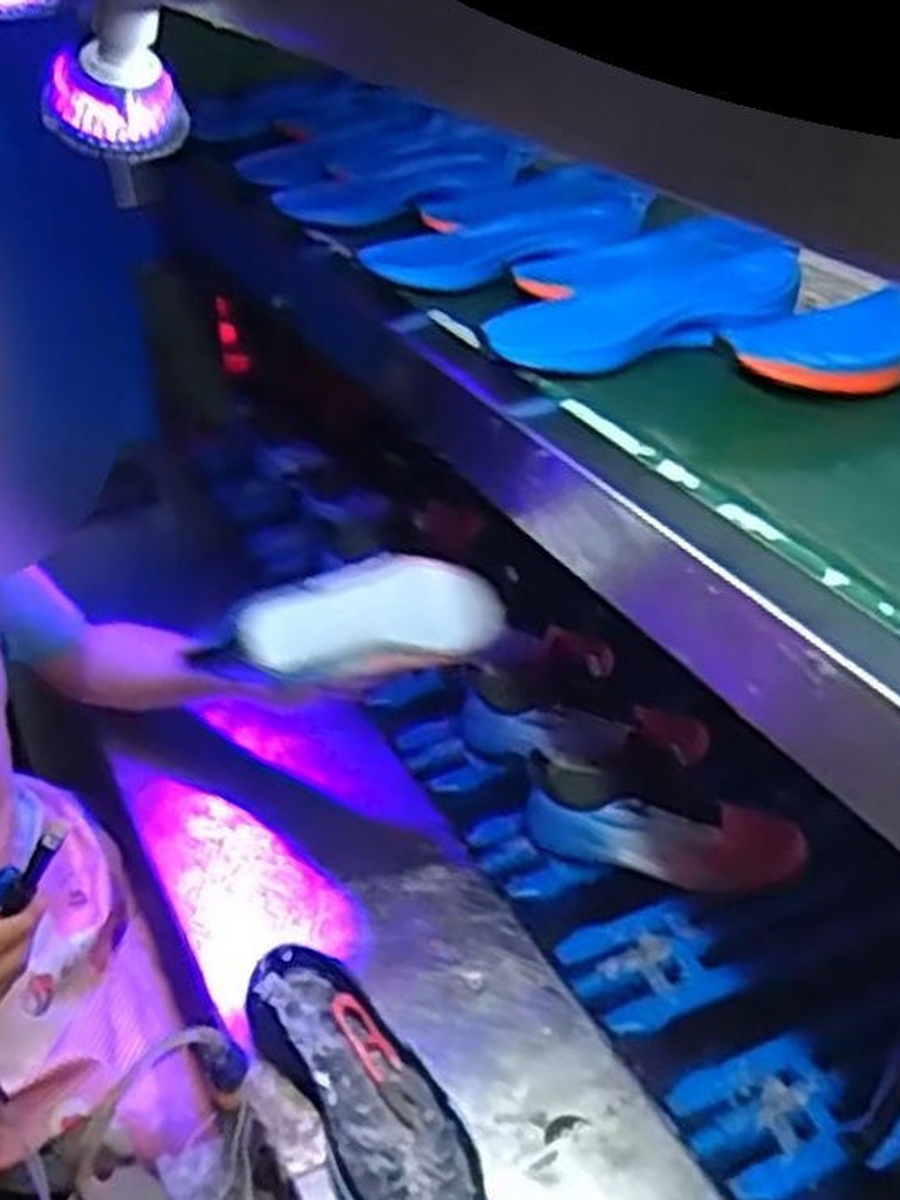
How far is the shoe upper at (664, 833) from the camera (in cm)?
100.0
